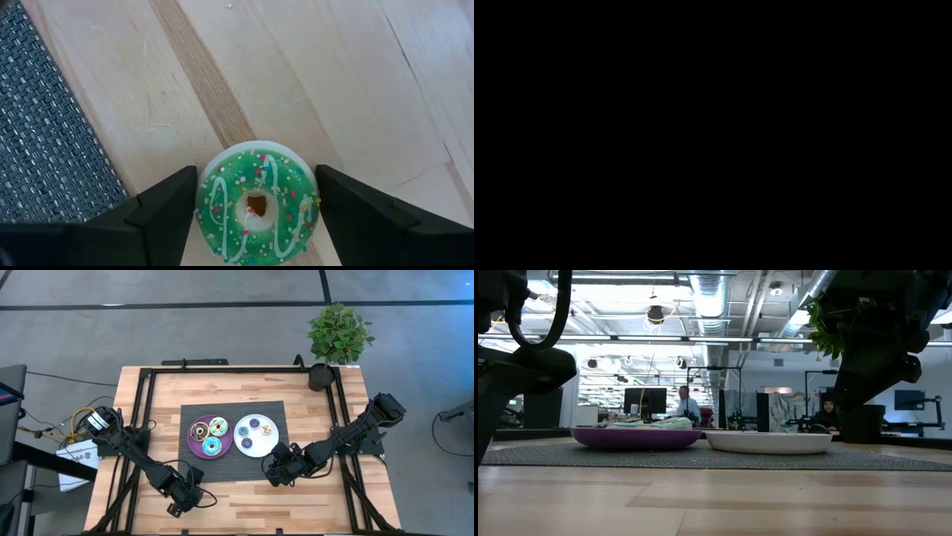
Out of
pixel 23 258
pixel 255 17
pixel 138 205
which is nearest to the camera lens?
pixel 23 258

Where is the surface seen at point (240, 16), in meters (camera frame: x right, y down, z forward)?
(0.001, -0.048, 0.103)

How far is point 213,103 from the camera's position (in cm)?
10.4

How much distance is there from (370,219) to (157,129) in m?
0.08

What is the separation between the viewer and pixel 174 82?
4.10 inches

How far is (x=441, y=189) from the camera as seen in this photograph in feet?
0.34

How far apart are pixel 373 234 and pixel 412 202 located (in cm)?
5.3

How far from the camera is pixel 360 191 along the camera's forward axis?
77 millimetres

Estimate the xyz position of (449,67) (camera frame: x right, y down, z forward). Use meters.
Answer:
(0.087, -0.027, 0.103)

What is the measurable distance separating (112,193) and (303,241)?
80 millimetres

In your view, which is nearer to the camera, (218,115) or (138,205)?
(138,205)

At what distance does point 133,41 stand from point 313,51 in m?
0.07

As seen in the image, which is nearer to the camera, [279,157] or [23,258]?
[23,258]

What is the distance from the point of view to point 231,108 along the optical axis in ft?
0.34

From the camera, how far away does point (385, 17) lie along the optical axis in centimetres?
10.2

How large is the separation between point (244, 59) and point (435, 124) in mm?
84

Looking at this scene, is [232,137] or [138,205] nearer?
[138,205]

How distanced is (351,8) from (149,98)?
91 mm

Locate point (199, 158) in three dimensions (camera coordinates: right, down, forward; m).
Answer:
(-0.016, 0.011, 0.105)

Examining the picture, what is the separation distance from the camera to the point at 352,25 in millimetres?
103

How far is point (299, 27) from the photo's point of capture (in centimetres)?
10.3

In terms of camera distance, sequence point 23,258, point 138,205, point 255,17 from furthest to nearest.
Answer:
point 255,17 → point 138,205 → point 23,258

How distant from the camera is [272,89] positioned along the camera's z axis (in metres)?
0.10
